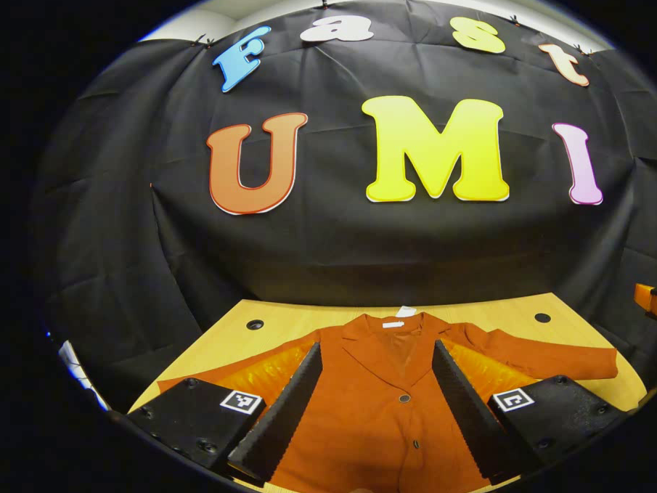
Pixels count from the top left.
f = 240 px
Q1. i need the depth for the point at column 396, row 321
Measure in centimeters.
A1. 50.8 cm or so.

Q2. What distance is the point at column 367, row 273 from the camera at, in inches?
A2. Roughly 22.6 in from the viewpoint.

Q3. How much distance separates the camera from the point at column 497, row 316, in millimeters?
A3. Approximately 433 mm.

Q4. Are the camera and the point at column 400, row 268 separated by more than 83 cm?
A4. No.

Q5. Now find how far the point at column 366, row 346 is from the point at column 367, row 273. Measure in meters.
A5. approx 0.211 m

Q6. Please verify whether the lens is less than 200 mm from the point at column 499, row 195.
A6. No.

